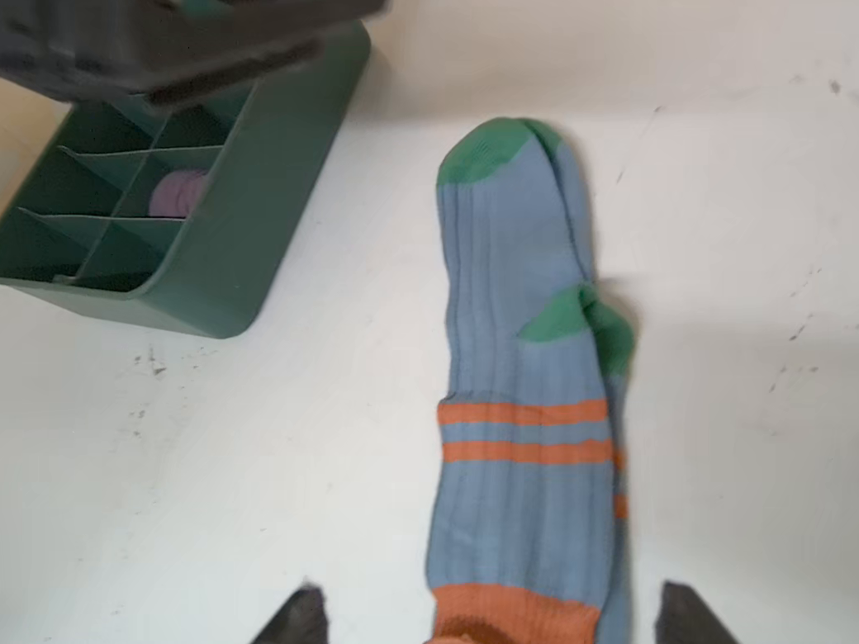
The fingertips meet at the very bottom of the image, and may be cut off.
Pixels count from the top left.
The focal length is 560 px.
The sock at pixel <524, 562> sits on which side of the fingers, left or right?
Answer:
right
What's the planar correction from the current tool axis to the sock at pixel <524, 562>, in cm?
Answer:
right: 1.9 cm, down: 12.9 cm
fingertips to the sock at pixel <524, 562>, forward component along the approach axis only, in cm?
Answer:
11.8 cm
